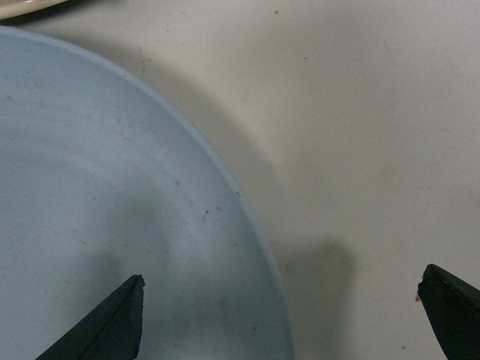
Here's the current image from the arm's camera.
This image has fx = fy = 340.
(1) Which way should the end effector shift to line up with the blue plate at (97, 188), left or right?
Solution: left
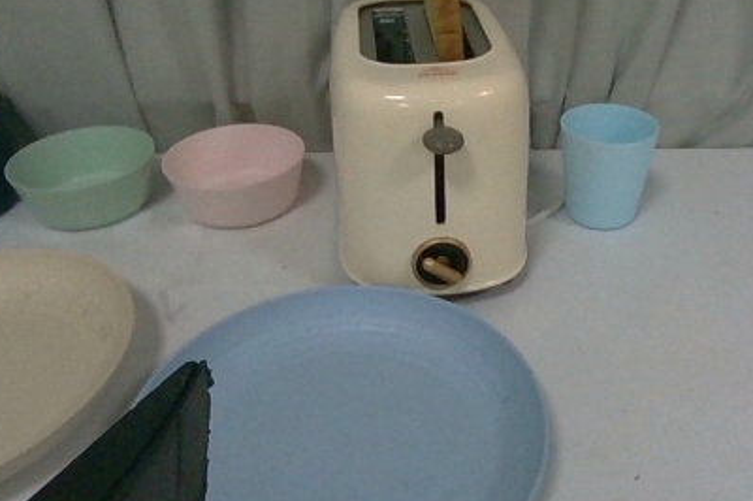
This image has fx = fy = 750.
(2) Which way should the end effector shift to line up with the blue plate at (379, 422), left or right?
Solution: left
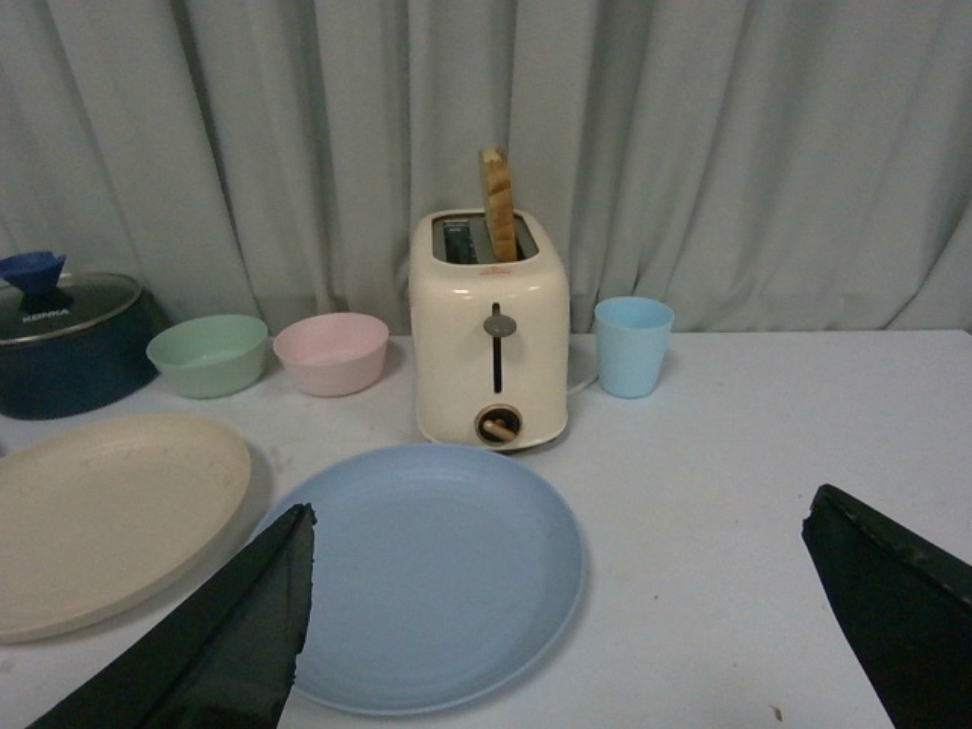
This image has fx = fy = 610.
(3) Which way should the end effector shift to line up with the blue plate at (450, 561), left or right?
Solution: left
